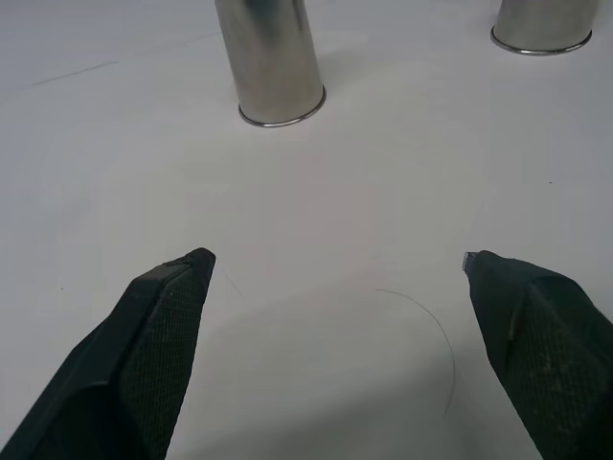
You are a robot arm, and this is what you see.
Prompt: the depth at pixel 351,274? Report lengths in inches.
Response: 6.1 inches or so.

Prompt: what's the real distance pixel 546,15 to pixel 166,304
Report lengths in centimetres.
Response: About 28.9 centimetres apart.

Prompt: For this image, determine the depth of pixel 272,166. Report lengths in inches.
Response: The depth is 8.3 inches.

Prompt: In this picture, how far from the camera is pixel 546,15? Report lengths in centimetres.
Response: I'd estimate 23.8 centimetres.

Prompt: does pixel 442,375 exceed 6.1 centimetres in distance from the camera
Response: yes

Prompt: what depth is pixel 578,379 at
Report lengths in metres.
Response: Depth: 0.060 metres.

